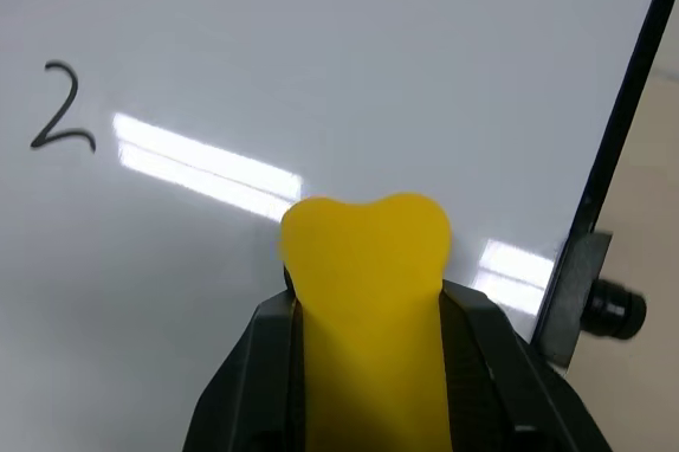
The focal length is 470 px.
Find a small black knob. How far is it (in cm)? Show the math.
Position in the image: (614, 310)
Opposite edges: (607, 336), (623, 286)
Size in the image = √((623 − 607)² + (336 − 286)²) = 52 px
Real size ≈ 1.3 cm
Depth = focal length × real size / size in the image = 470 × 1.3 / 52 = 11.8 cm
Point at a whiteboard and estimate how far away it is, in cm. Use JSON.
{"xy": [111, 269], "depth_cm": 12.2}
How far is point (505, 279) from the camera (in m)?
0.114
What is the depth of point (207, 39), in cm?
12.6
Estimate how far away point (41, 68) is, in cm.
13.0
